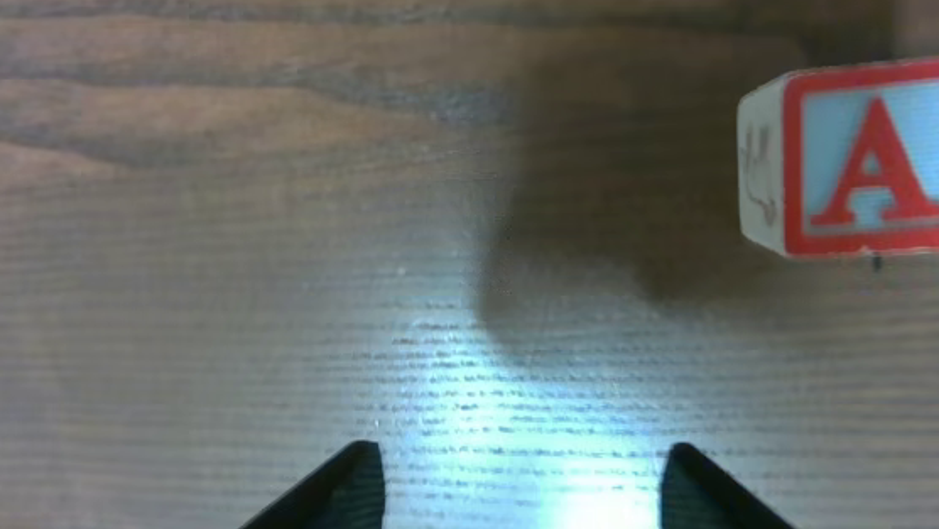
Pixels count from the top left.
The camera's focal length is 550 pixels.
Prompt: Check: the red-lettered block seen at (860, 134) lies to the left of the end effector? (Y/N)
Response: N

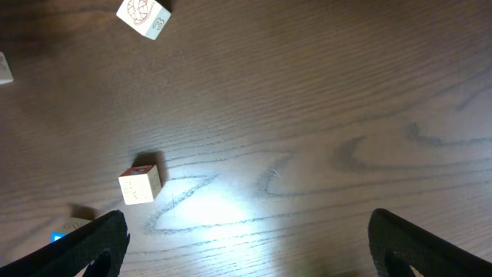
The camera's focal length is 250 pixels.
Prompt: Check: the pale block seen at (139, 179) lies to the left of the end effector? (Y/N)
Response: Y

